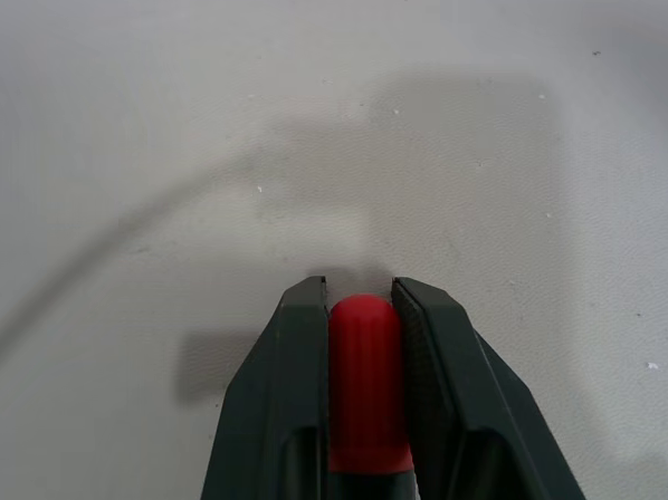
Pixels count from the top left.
Q: i need the depth for the red marker seen at (363, 380)
A: Around 0.082 meters.
Q: How far from the camera would you say the surface at (414, 215) is?
A: Around 0.111 meters.
Q: how far apart the surface at (552, 273) and the red marker seen at (363, 380)
A: Around 0.056 meters.
Q: Depth estimate for the surface at (522, 324), please.
A: Around 0.102 meters.
Q: please estimate depth for the surface at (552, 273)
A: Around 0.106 meters.
Q: At what distance from the camera does the surface at (569, 378) appear?
A: Around 0.097 meters.
